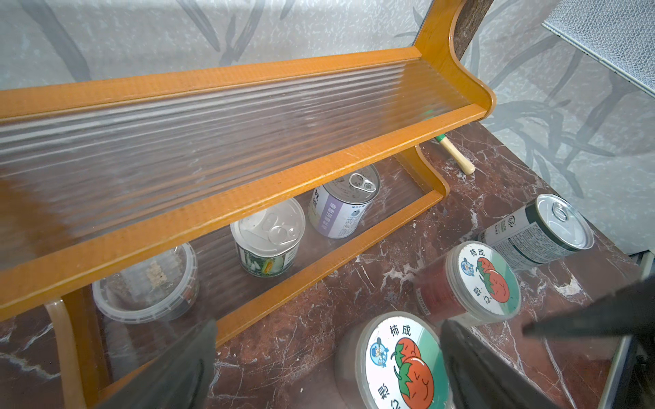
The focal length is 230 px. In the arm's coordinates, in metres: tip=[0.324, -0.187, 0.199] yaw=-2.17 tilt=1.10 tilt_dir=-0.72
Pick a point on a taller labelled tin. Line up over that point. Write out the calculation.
Taller labelled tin: pixel (544, 232)
Where the gripper would land: (285, 360)
Gap right in the picture ≈ 0.293 m
Gap up in the picture ≈ 0.122 m
Picture right, in the arm's axes = (cos(yaw), sin(yaw)) = (cos(-2.17), sin(-2.17)) = (-0.564, -0.826)
Picture up, in the arm's axes = (-sin(yaw), cos(yaw)) = (0.826, -0.564)
Move = gap right * picture right + gap up * picture up = 0.293 * (-0.564, -0.826) + 0.122 * (0.826, -0.564) = (-0.064, -0.311) m
Goal = tip + move = (0.324, -0.187) + (-0.064, -0.311) = (0.260, -0.498) m
Length of the move = sqrt((-0.064)^2 + (-0.311)^2) = 0.318 m
Lined up already (within 0.02 m)? 0.318 >= 0.02, so no
